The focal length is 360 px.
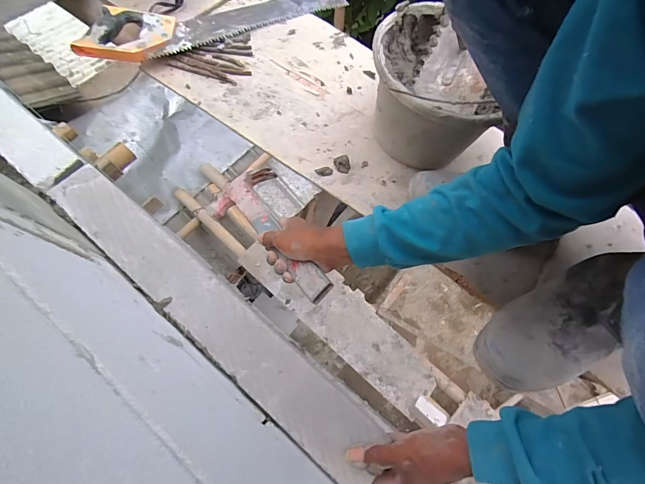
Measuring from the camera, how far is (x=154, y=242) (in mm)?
500

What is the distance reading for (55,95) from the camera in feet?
6.363

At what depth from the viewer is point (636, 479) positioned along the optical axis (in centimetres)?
29.1

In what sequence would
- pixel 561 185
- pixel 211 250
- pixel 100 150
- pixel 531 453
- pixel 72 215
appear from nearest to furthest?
pixel 561 185, pixel 531 453, pixel 72 215, pixel 100 150, pixel 211 250

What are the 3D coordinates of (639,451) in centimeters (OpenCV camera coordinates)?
(26.1, 17.2, 30.0)

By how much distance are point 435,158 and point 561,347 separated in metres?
0.299

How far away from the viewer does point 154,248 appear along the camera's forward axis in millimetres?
499

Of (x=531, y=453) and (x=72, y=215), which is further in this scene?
(x=72, y=215)

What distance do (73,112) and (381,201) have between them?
7.378 ft

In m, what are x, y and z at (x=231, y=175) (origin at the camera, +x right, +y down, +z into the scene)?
(-0.660, -0.487, 2.571)

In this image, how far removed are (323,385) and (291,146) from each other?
13.96 inches

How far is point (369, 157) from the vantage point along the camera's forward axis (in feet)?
1.904

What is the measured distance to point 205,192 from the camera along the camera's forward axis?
255.3 cm

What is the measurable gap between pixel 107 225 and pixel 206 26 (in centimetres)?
40.1

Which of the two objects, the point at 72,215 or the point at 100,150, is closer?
the point at 72,215

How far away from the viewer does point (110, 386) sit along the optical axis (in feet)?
0.716

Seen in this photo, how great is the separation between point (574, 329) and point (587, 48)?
0.349 metres

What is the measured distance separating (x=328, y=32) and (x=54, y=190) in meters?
0.550

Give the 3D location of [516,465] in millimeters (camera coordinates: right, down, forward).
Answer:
(181, 207, 341)

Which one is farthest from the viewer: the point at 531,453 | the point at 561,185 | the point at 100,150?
the point at 100,150

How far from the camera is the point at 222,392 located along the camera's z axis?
0.383 metres

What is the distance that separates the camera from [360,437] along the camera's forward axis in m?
0.424

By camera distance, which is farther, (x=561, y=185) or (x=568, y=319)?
(x=568, y=319)
